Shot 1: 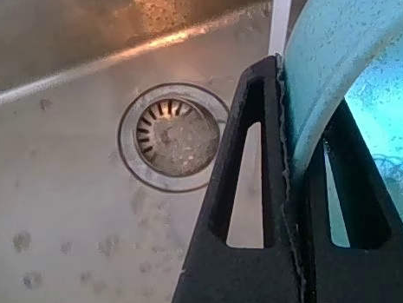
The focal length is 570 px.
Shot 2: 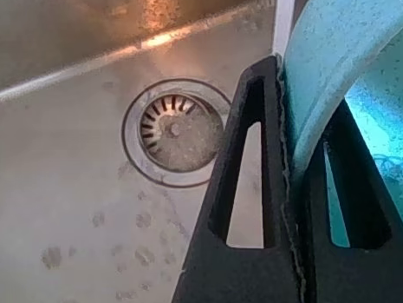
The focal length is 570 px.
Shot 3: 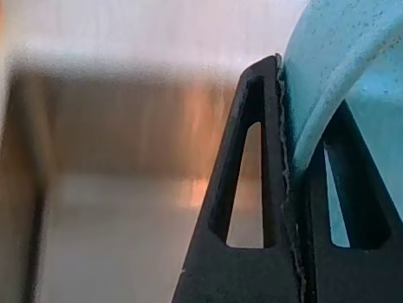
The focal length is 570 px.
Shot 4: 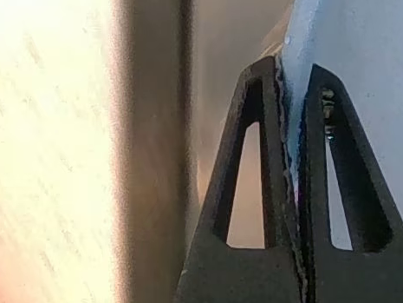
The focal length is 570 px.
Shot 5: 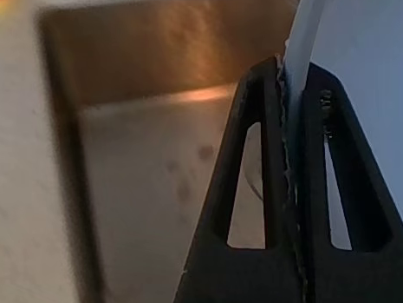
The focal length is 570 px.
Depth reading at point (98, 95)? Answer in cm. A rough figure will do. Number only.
61

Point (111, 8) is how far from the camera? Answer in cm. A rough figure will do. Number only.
46

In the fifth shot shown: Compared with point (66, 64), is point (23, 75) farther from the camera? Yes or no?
no

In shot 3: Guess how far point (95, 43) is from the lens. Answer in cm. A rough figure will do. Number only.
40

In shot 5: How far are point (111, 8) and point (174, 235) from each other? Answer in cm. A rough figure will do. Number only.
26

